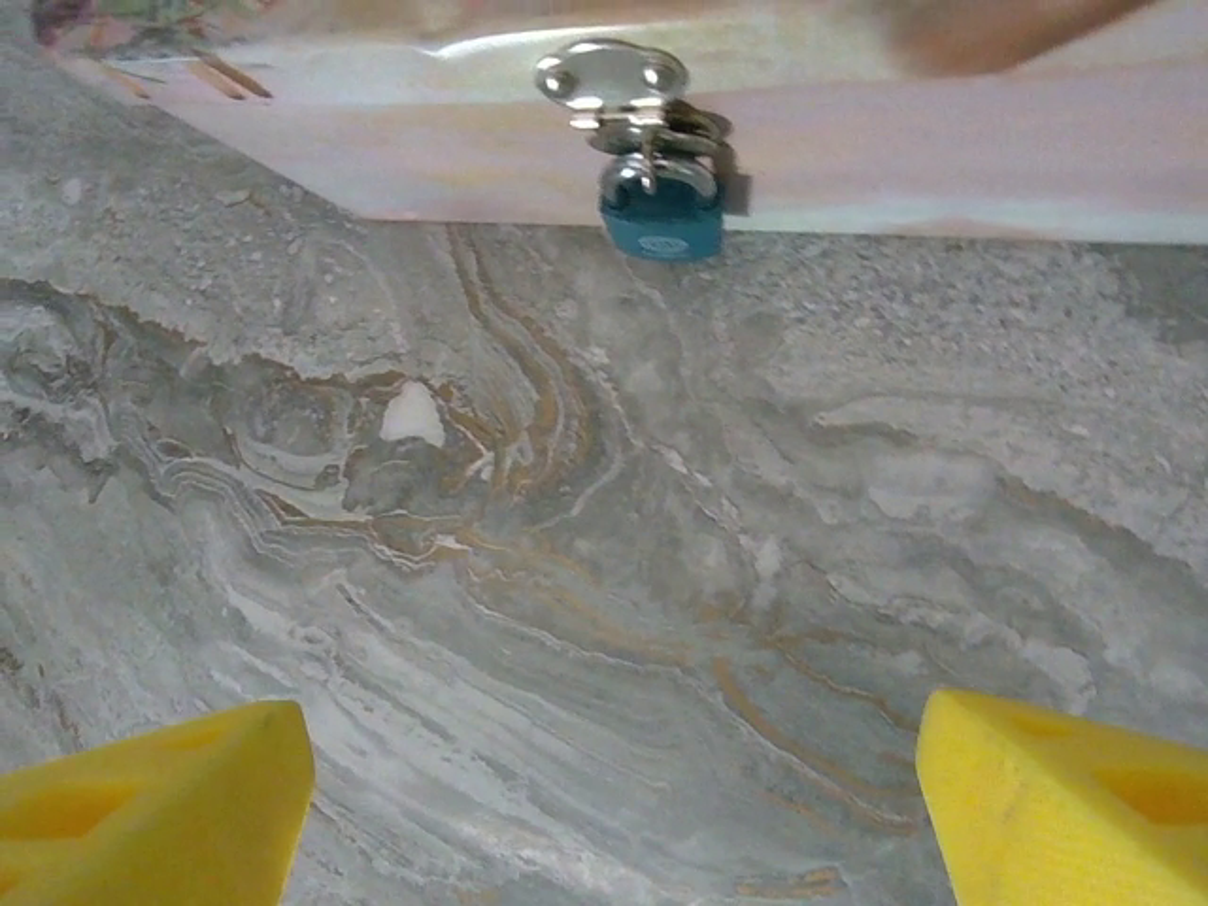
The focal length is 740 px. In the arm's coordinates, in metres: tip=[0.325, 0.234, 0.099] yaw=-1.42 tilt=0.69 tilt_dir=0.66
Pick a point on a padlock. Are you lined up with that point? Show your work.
Padlock: pixel (661, 202)
Where the gripper would land, going straight down: (748, 652)
Error right in the image: about -0.004 m
Error up in the image: about 0.089 m
Image right, in the arm's axes = (cos(yaw), sin(yaw)) = (cos(-1.42), sin(-1.42)) = (0.150, -0.989)
Image up, in the arm's axes = (-sin(yaw), cos(yaw)) = (0.989, 0.150)
Move = error right * image right + error up * image up = -0.004 * (0.150, -0.989) + 0.089 * (0.989, 0.150) = (0.087, 0.017) m
Target = tip + move = (0.325, 0.234) + (0.087, 0.017) = (0.412, 0.251) m
Distance to move = sqrt(0.087^2 + 0.017^2) = 0.089 m
Lined up (within 0.02 m)? 0.089 >= 0.02, so no
